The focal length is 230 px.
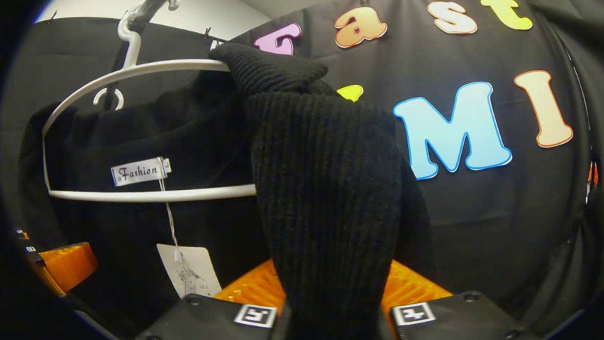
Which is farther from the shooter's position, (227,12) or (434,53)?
(227,12)

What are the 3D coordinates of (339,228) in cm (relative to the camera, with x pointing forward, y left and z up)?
(7.8, -1.3, -2.4)

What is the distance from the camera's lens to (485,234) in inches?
18.80

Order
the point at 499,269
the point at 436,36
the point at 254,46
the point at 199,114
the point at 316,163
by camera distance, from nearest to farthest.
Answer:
the point at 316,163, the point at 199,114, the point at 499,269, the point at 436,36, the point at 254,46

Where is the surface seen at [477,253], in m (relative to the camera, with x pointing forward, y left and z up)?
(0.486, -0.522, -0.310)

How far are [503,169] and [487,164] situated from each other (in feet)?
0.186

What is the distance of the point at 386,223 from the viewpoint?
2.95 inches

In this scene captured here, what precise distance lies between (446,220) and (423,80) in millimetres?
520

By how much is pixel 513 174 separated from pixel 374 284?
68.9 centimetres

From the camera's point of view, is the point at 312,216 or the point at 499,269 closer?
the point at 312,216

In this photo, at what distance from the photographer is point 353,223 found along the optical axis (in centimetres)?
7.6

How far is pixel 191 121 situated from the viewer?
131 millimetres

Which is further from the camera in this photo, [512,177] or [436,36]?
[436,36]

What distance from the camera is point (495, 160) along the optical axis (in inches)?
18.65

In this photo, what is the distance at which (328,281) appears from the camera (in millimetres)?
80

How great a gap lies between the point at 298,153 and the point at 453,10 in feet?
3.359

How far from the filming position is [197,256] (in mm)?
130

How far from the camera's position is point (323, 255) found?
80 mm

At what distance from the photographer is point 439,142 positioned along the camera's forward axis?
22.90 inches

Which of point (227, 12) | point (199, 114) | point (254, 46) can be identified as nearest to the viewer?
point (199, 114)

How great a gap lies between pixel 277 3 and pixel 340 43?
2.277 metres

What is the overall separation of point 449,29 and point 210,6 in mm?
2605

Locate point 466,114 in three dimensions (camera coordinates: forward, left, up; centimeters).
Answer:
(52.7, -50.2, 18.6)
